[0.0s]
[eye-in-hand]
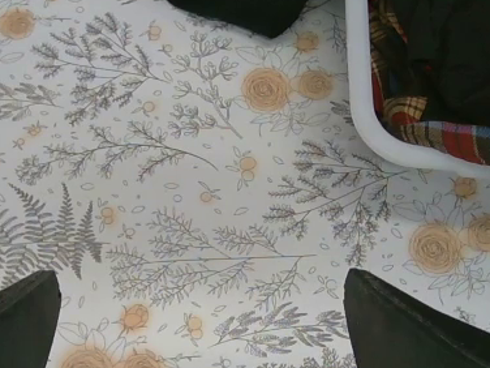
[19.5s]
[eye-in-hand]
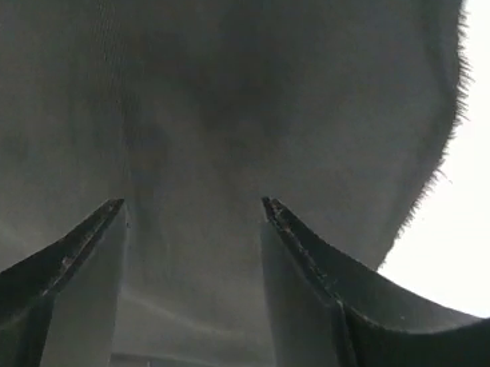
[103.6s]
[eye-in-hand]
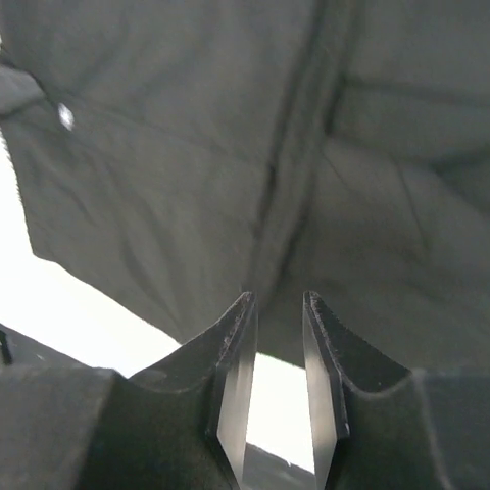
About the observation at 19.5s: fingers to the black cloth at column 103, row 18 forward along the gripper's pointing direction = 4 centimeters
